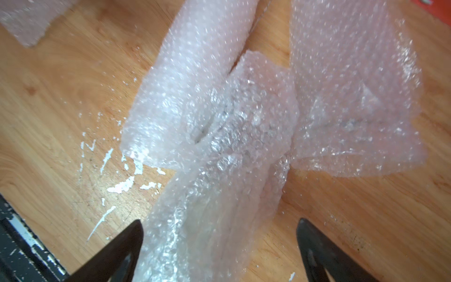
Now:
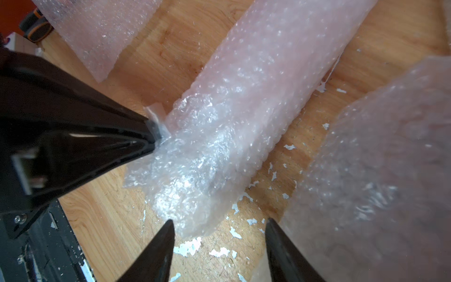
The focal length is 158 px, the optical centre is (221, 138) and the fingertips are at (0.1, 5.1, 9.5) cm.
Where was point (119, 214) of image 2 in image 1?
[54, 169]
